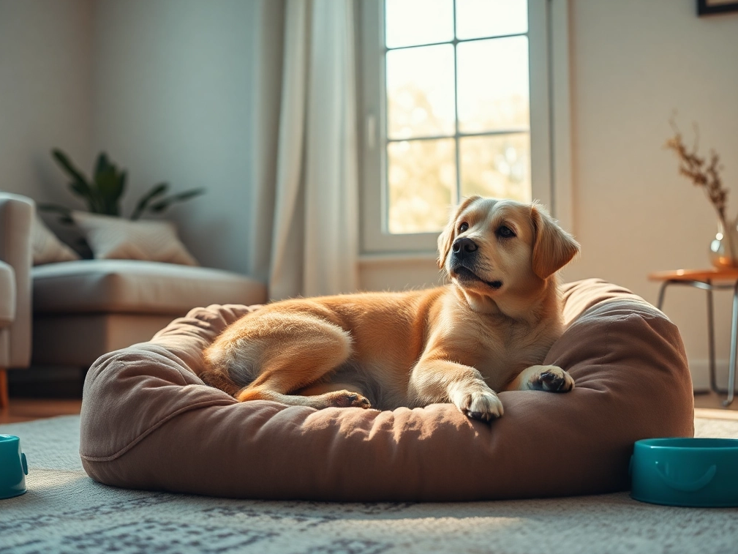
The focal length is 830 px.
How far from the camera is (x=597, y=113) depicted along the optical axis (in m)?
4.29

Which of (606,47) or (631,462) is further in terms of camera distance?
(606,47)

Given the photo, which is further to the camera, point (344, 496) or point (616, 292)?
point (616, 292)

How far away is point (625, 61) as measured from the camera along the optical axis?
13.9 ft

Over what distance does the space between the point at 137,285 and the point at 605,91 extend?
251 centimetres

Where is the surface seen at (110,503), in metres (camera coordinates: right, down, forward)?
(-0.46, 0.40, 1.47)

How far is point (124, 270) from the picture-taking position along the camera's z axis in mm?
3642

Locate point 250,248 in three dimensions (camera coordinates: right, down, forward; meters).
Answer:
(-0.68, -0.16, 4.76)

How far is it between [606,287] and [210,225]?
3255 millimetres

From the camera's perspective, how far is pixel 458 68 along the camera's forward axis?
4550 millimetres

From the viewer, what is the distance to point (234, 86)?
5.02 meters

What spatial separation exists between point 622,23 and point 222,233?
2507mm

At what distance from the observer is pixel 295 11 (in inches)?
180

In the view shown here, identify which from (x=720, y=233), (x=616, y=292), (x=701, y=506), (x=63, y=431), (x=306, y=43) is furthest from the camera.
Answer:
(x=306, y=43)

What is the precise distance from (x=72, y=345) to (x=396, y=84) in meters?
2.25

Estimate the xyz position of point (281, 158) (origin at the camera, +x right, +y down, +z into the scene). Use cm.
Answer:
(-48, -65, 457)

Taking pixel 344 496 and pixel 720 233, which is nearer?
pixel 344 496

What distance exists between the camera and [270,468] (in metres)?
1.48

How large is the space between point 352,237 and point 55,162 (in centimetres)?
193

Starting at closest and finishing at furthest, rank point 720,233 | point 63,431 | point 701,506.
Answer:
point 701,506, point 63,431, point 720,233

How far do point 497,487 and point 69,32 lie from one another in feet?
15.1

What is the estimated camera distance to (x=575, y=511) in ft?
4.56

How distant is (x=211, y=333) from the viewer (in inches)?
95.0
